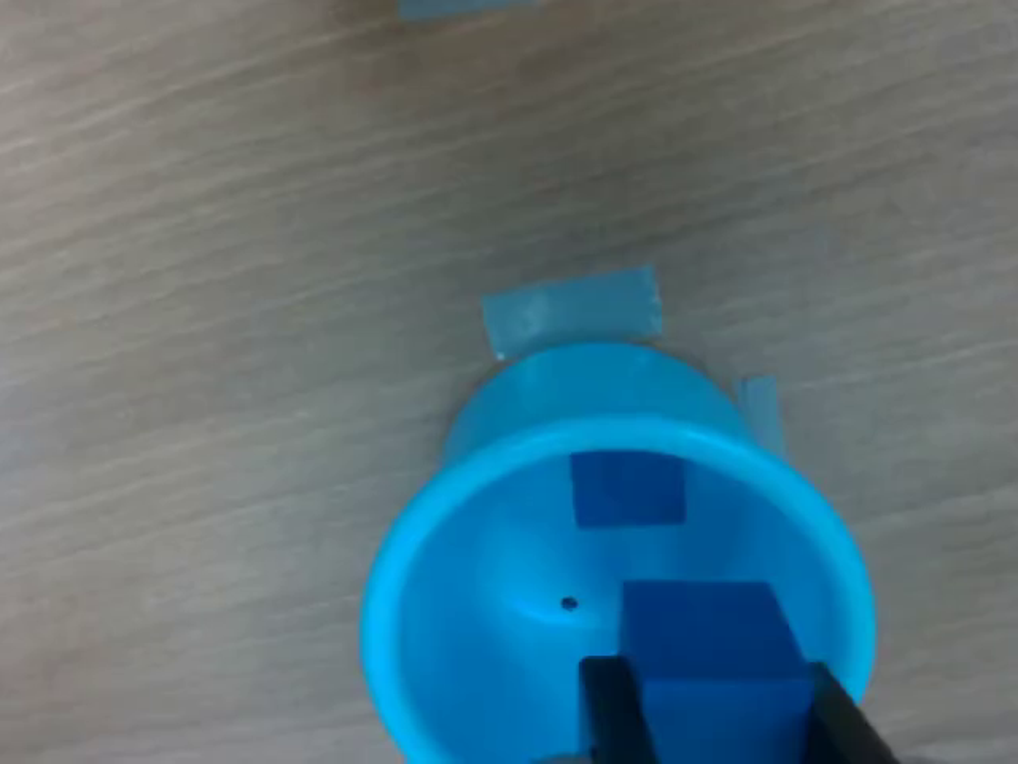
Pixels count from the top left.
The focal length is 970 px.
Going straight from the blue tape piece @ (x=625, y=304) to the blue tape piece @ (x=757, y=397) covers 42 mm.
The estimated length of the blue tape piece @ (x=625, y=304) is 44 mm.
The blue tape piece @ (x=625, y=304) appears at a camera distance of 243 mm.
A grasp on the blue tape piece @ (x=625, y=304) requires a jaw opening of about 16 mm.
